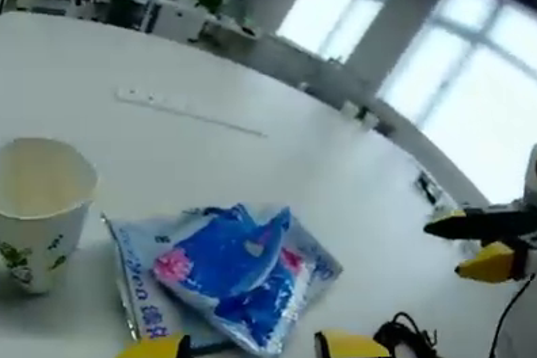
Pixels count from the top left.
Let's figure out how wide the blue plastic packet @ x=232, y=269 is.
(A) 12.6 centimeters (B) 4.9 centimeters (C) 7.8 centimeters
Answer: (A) 12.6 centimeters
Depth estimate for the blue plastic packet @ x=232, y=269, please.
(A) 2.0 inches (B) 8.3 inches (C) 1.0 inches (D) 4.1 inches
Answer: (B) 8.3 inches
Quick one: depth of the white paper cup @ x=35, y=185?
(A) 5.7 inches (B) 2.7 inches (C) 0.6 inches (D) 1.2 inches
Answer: (A) 5.7 inches
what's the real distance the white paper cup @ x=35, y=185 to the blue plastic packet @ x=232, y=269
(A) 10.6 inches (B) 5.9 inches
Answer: (B) 5.9 inches
